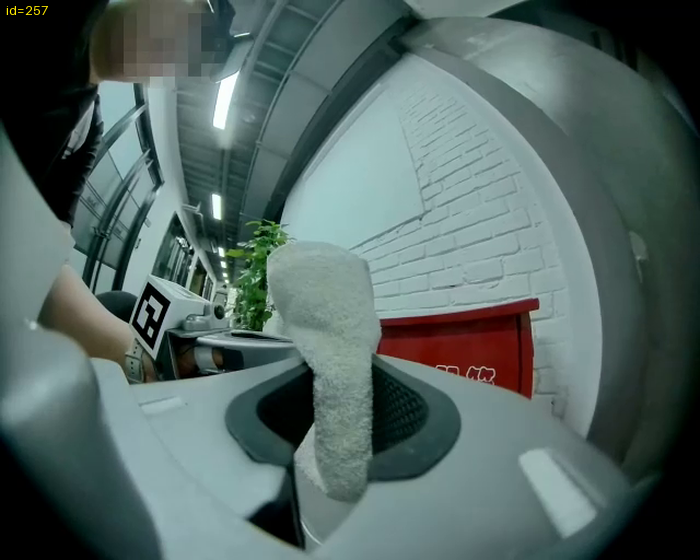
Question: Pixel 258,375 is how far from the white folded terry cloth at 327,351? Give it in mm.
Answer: Measured in 3D, the distance from the white folded terry cloth at 327,351 to pixel 258,375 is 36 mm.

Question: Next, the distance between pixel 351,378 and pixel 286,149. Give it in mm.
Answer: Between pixel 351,378 and pixel 286,149, the distance is 2951 mm.

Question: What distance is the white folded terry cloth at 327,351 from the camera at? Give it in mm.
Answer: The white folded terry cloth at 327,351 appears at a camera distance of 83 mm.

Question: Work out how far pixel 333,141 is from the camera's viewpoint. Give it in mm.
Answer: Relative to the camera, pixel 333,141 sits at a depth of 1676 mm.

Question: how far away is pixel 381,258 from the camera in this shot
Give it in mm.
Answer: Pixel 381,258 lies at roughly 780 mm from the camera.

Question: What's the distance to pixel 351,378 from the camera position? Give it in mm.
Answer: Pixel 351,378 lies at roughly 80 mm from the camera.

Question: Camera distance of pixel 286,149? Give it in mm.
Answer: From the lens, pixel 286,149 is about 2052 mm away.

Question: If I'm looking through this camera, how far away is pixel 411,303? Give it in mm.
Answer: Pixel 411,303 lies at roughly 605 mm from the camera.

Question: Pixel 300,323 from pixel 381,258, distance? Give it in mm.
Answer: The distance separating pixel 300,323 and pixel 381,258 is roughly 724 mm.

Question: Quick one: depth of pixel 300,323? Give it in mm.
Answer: The estimated depth of pixel 300,323 from the camera is 86 mm.

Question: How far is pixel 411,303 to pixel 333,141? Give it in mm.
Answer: The vector from pixel 411,303 to pixel 333,141 has a length of 2083 mm.

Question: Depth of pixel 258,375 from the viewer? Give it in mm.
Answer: The z-distance from the camera to pixel 258,375 is 64 mm.

